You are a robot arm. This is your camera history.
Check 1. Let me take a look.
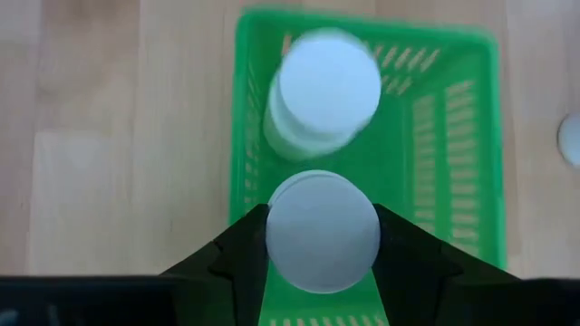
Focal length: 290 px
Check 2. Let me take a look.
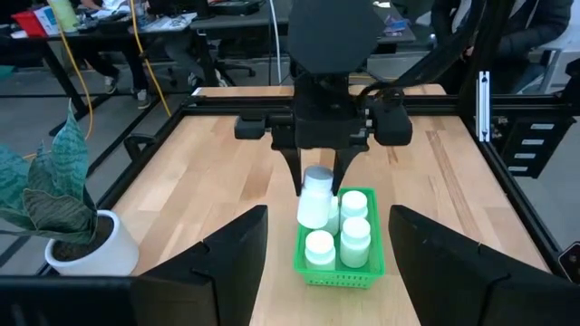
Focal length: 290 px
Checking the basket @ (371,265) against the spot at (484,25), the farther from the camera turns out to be the spot at (484,25).
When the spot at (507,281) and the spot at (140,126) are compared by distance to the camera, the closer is the spot at (507,281).
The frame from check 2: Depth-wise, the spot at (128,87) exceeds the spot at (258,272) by 3152 mm.
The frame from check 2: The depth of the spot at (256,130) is 307 mm.
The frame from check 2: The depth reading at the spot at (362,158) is 614 mm.
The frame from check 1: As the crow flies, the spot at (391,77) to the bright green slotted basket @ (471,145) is 54 mm.
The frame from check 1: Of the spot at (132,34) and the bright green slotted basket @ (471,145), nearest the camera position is the bright green slotted basket @ (471,145).
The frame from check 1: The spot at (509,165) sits 187 mm from the camera.
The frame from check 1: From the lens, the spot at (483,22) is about 194 mm away.
